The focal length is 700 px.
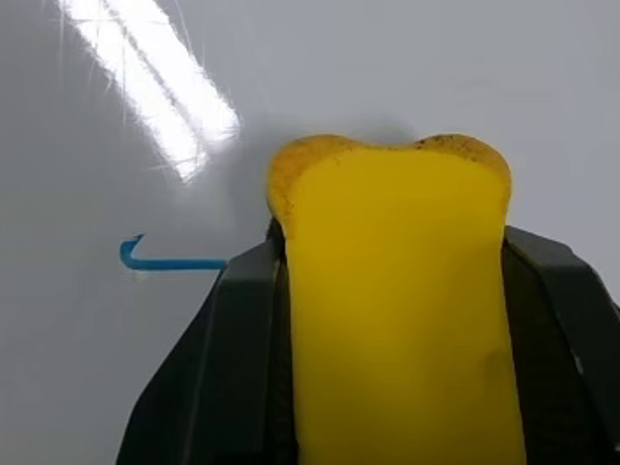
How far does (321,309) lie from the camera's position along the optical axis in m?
0.08

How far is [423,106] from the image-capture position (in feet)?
0.39

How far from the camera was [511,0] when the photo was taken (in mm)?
124

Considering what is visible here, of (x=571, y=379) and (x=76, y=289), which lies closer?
(x=571, y=379)

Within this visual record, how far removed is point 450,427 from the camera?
0.258 ft

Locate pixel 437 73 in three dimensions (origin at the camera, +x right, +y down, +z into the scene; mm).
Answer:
(23, -28, 121)

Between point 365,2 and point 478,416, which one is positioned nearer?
point 478,416

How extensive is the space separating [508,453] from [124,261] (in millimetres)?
61

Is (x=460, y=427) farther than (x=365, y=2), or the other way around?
(x=365, y=2)

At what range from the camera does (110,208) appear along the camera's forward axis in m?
0.11

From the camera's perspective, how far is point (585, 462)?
6.6 centimetres

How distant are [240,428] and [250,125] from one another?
0.06m

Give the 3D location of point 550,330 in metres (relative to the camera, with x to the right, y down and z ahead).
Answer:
(0.026, 0.011, 0.075)

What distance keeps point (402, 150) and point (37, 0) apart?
6.4 centimetres

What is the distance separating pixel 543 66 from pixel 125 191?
0.08m

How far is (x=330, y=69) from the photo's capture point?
11.8 cm

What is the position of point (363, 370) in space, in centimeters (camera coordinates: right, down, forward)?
(0.6, 1.6, 8.0)

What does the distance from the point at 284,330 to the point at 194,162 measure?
0.135 ft

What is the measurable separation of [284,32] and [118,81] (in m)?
0.03

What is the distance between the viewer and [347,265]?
86mm

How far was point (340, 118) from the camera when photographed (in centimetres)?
11.7
